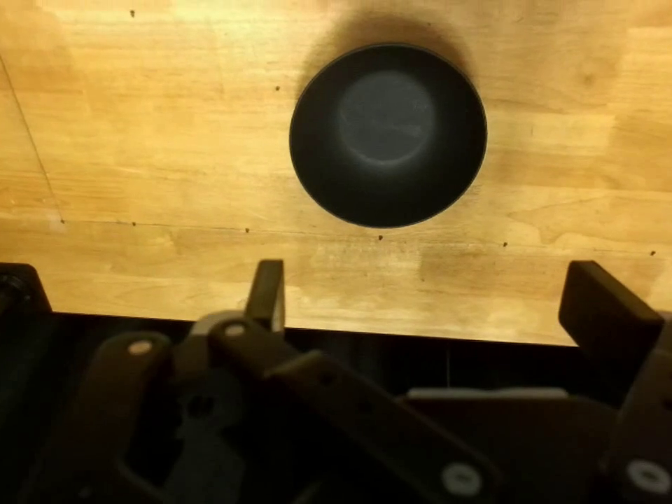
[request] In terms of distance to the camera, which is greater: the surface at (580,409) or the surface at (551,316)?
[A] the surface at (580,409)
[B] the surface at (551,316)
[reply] [B]
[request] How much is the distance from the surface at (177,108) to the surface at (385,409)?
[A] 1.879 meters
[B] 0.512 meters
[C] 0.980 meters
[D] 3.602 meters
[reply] [B]
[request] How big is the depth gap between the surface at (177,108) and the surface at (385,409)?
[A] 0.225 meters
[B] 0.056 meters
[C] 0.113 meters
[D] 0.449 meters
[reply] [D]
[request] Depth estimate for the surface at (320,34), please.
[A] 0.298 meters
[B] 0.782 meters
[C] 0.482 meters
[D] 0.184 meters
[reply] [C]
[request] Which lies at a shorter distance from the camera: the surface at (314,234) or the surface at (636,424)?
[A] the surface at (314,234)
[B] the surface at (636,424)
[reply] [B]
